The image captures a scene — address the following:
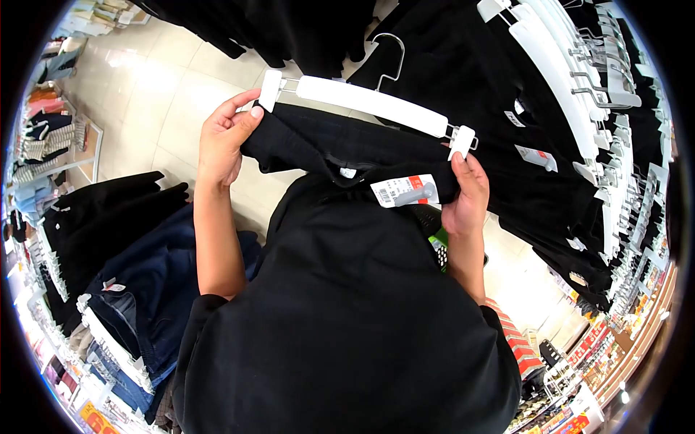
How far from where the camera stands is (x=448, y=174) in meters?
0.270

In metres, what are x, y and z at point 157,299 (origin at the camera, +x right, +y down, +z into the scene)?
(-0.566, 0.264, 0.456)

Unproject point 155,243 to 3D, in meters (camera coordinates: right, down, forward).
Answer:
(-0.748, 0.123, 0.637)

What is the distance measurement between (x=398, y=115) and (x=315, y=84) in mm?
114

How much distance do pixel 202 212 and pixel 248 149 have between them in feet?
0.355

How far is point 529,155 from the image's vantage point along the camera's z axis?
0.890 feet

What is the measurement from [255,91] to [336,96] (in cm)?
10.9

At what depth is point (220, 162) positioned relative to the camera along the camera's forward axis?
24.1 cm

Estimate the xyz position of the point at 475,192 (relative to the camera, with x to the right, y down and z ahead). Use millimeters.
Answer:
(166, -25, 247)

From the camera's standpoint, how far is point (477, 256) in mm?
294

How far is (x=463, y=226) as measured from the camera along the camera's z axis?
275 mm

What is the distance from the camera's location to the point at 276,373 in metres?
0.132

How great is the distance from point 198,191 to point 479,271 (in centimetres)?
44.3

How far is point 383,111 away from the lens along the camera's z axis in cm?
25.7

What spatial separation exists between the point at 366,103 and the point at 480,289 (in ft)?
1.147

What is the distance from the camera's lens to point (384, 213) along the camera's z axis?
31.4 centimetres

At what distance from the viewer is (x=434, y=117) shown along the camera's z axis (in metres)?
0.254

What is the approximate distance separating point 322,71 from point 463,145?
0.713 m
